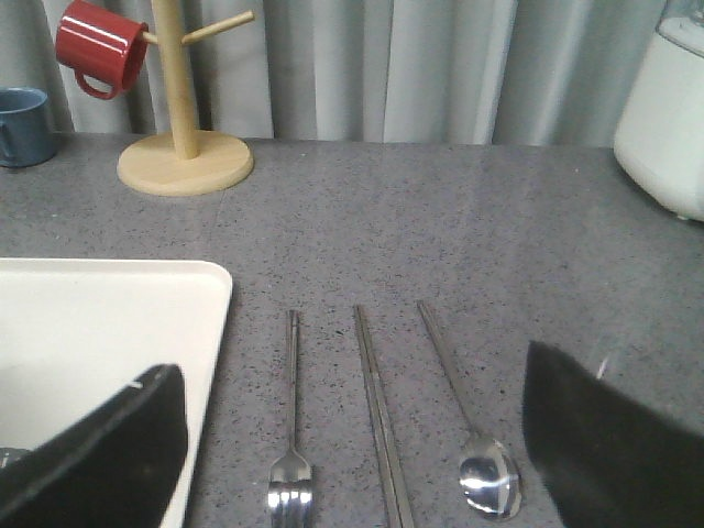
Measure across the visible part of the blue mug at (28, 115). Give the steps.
Actual size ≈ 8.8 cm
Endpoints: (28, 88), (28, 166)
Size in pixels = 166 - 88 = 78 px
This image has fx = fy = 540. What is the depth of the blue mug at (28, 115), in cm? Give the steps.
Depth = focal length × actual size / size in pixels = 540 × 8.8 / 78 = 60.9 cm
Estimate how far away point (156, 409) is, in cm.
9.7
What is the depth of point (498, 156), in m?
0.692
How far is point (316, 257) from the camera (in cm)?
49.5
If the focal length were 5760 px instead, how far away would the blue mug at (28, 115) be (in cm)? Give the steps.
Depth = focal length × actual size / size in pixels = 5760 × 8.8 / 78 = 649.8 cm
